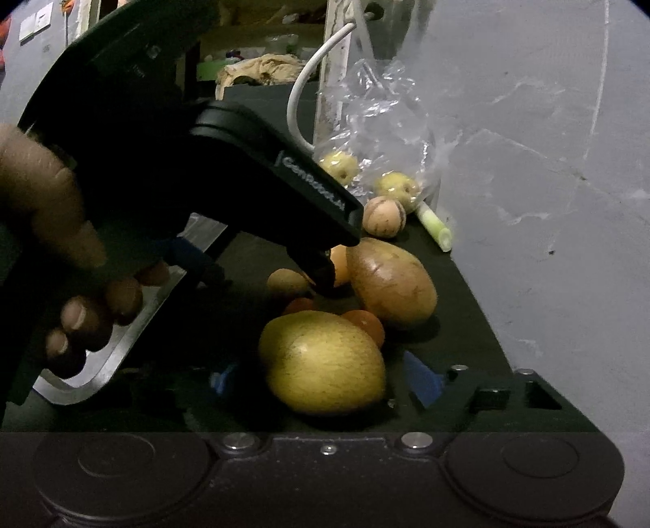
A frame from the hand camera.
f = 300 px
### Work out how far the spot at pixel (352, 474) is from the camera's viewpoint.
The spot at pixel (352, 474) has a depth from the camera of 0.045 m.

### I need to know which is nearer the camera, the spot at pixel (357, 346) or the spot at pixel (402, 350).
Comparing how far the spot at pixel (357, 346) and the spot at pixel (402, 350) are from the camera, the nearer is the spot at pixel (357, 346).

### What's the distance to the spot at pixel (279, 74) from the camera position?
By my estimate, the spot at pixel (279, 74) is 1.139 m from the camera.

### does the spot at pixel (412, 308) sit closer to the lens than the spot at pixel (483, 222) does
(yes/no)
Yes.

